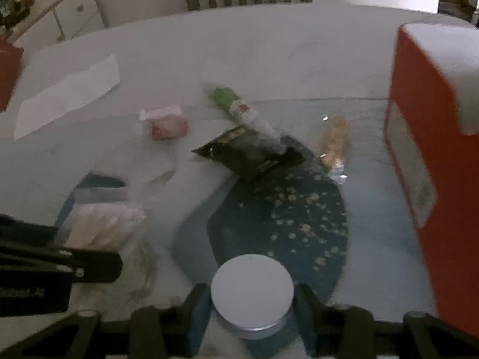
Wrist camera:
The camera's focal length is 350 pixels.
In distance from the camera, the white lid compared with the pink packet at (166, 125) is closer.
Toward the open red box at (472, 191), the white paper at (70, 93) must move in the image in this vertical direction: down.
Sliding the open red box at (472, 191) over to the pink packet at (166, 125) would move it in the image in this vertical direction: up.
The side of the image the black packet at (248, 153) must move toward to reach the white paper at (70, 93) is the left.
